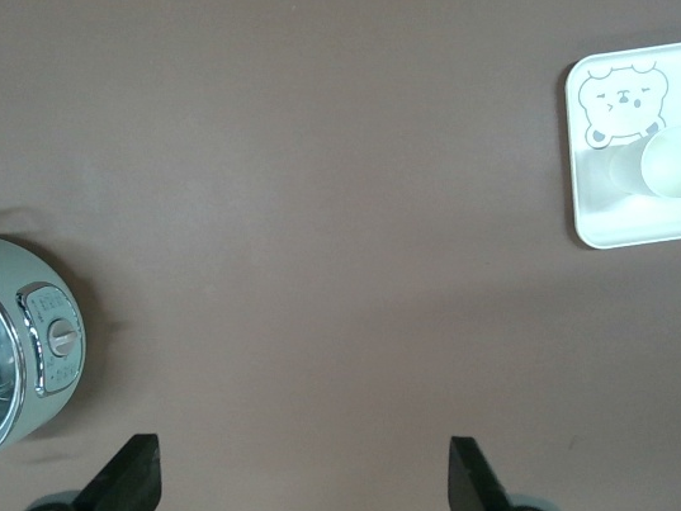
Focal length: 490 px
1. How far is pixel x=51, y=86 from where the picture was taken?
57.7 cm.
2. Can you tell if the tray at pixel x=635, y=227 is closer to the camera than pixel x=151, y=454? Reply YES or NO.
NO.
3. Distance of pixel x=351, y=246 from the lens?
59.3 cm.
4. Estimate, in the real 3D scene, the distance from the tray at pixel x=635, y=227 to pixel x=327, y=136.
38.2 cm.
5. distance from camera to pixel x=667, y=424?
61.0 cm.
6. Depth reading at pixel x=496, y=52?
57.4 cm.
7. Quick one: depth of pixel x=327, y=136?
58.2 cm.
8. Say whether pixel x=302, y=256 is located less than 100 cm from the camera that shot this. Reply YES or NO.
YES.
